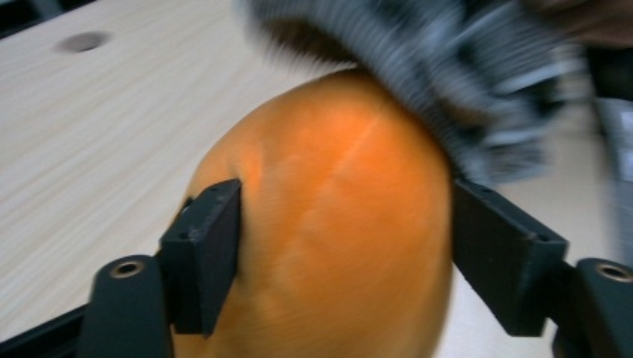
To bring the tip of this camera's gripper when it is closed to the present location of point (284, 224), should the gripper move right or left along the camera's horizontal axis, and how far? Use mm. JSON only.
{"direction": "left", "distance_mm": 18}

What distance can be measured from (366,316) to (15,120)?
1.132 ft

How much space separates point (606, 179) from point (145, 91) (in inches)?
15.36

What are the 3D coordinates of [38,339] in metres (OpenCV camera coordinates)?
(-0.049, 0.028, 0.056)

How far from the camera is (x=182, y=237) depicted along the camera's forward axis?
2.62 inches

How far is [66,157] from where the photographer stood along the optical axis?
0.248 meters

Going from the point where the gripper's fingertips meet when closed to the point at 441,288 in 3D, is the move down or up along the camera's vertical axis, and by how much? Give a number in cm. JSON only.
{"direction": "down", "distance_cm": 2.4}

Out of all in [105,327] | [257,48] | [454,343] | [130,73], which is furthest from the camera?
[257,48]

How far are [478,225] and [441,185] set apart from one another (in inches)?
0.61

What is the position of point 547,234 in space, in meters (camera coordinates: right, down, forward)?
(0.049, 0.012, 0.068)

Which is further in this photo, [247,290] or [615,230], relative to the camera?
[615,230]

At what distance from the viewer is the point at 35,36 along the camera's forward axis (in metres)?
0.374

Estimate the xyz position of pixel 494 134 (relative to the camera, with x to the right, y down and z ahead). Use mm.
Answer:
(62, -15, 112)

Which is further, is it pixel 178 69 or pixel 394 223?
pixel 178 69

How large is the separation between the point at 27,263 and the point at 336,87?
0.216m

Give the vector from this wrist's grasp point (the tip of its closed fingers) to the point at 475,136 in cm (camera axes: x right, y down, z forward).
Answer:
(4.6, -2.3, 0.0)

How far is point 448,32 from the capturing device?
0.342 ft

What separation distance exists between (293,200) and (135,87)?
295mm

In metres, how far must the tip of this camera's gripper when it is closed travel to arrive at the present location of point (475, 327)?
0.116

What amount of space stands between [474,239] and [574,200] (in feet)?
0.645

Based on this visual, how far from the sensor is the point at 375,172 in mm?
85

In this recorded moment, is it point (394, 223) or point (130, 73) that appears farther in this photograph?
point (130, 73)

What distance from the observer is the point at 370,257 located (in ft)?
0.270

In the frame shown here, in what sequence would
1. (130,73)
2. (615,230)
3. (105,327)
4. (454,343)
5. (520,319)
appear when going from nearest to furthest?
(105,327) → (520,319) → (454,343) → (615,230) → (130,73)

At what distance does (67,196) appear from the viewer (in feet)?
0.737

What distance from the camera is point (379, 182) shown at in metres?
0.085

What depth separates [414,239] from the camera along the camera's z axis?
85 millimetres
